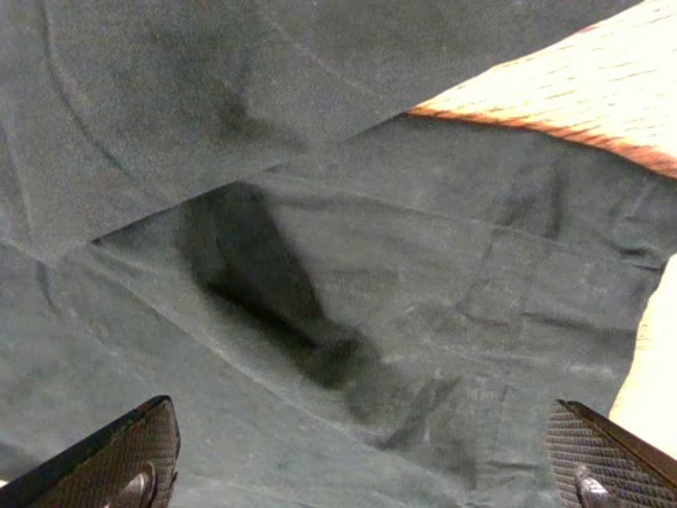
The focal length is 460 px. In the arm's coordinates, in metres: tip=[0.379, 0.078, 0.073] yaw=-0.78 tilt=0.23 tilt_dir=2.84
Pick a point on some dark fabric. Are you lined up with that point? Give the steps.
Dark fabric: pixel (366, 304)
Spot straight below the gripper: (418, 239)
Offset right in the image ≈ -0.020 m
Offset up in the image ≈ -0.032 m
Image right, in the arm's axes = (cos(yaw), sin(yaw)) = (cos(-0.78), sin(-0.78)) = (0.711, -0.703)
Image up, in the arm's axes = (-sin(yaw), cos(yaw)) = (0.703, 0.711)
Move = offset right × image right + offset up × image up = -0.020 × (0.711, -0.703) + (-0.032) × (0.703, 0.711) = (-0.037, -0.009) m
Goal = tip + move = (0.379, 0.078) + (-0.037, -0.009) = (0.342, 0.069) m
Length of the move = √((-0.037)² + (-0.009)²) = 0.038 m
Lined up (within 0.02 m)? 0.038 ≥ 0.02, so no
